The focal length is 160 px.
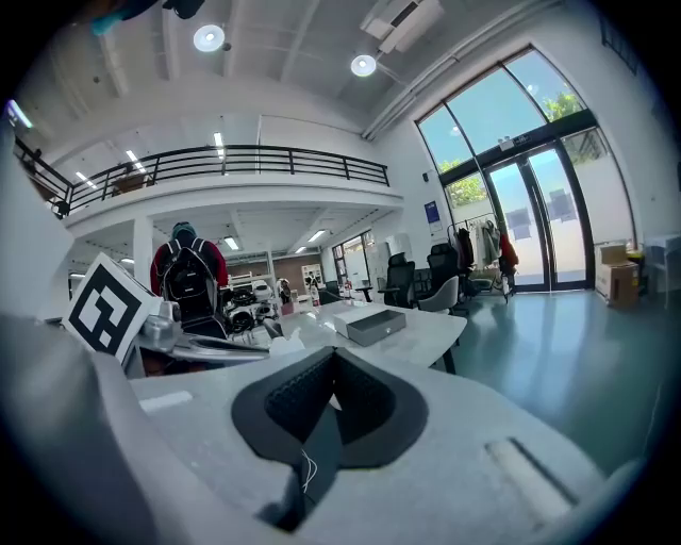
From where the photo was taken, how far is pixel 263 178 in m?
2.245

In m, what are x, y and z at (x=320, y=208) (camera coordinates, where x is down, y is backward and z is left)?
(-1.401, -3.520, 0.390)

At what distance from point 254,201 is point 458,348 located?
3.347m

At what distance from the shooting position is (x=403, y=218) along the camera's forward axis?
391.2cm

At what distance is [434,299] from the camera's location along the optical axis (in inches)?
49.83

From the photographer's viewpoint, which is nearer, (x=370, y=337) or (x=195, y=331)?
(x=370, y=337)

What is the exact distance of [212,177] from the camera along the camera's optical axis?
6.117ft

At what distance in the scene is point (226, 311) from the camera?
2.026 metres

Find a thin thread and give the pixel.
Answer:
(311,469)

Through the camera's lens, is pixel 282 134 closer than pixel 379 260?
Yes

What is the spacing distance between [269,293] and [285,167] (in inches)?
93.66

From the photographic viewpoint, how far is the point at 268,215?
3.461 meters

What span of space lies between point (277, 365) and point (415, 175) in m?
4.450

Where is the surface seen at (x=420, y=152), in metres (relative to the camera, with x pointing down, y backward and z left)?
(-2.772, -3.067, -1.970)

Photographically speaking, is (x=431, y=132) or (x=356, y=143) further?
(x=356, y=143)

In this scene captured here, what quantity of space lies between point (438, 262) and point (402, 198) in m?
2.189

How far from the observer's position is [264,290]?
2390mm

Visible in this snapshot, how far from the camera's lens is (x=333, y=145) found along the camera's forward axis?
11.010 ft
